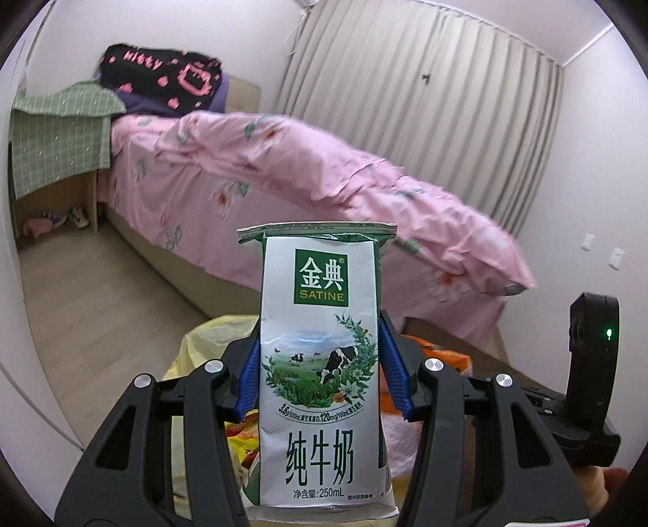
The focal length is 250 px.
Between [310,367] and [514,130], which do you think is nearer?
[310,367]

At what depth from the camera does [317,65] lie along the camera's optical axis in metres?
1.96

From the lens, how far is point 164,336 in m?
0.72

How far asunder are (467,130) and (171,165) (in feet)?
7.21

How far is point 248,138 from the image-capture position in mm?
567

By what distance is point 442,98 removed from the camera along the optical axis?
1.67 m

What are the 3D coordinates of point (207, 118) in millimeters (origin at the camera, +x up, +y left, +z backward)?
(433, 348, -618)

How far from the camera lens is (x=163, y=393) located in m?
0.06

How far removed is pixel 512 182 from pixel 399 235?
201.1cm

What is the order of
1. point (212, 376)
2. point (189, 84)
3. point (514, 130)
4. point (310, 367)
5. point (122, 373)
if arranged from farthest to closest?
point (514, 130) → point (189, 84) → point (122, 373) → point (310, 367) → point (212, 376)

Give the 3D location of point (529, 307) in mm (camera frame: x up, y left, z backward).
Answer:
(-317, -1365, -1171)

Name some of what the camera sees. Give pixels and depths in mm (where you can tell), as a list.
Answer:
- green checked cloth (57, 134)
- pale wood floor (101, 292)
- bed (284, 183): 528 mm

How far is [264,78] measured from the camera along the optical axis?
1.94 meters

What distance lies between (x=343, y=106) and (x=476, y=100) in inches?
49.99

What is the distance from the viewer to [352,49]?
1776 mm

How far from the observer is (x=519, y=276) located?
37.2 cm

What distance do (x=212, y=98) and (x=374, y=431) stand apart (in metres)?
2.05

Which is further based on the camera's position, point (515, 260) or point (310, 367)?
point (515, 260)
